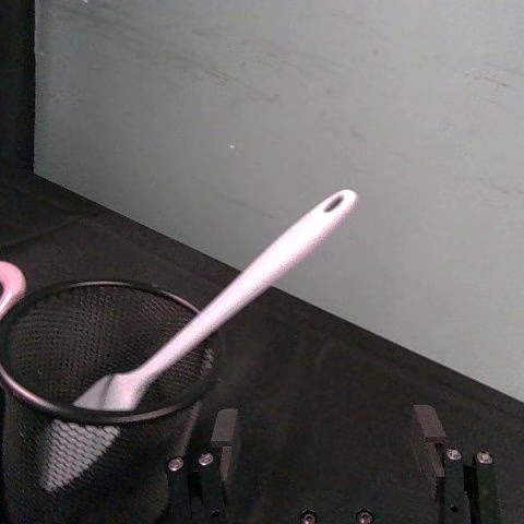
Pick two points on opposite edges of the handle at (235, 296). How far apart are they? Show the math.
True size ≈ 13.1 cm
Endpoints: (142, 379), (354, 192)
Size in the image = √((354 - 142)² + (379 - 192)²) = 283 px
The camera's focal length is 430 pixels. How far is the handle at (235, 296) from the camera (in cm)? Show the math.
Depth = focal length × true size / size in the image = 430 × 13.1 / 283 = 19.9 cm
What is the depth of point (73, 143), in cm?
82.7
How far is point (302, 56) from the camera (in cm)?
64.6
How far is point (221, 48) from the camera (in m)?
0.678
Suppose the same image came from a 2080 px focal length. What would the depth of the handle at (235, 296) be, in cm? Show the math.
Depth = focal length × true size / size in the image = 2080 × 13.1 / 283 = 96.3 cm
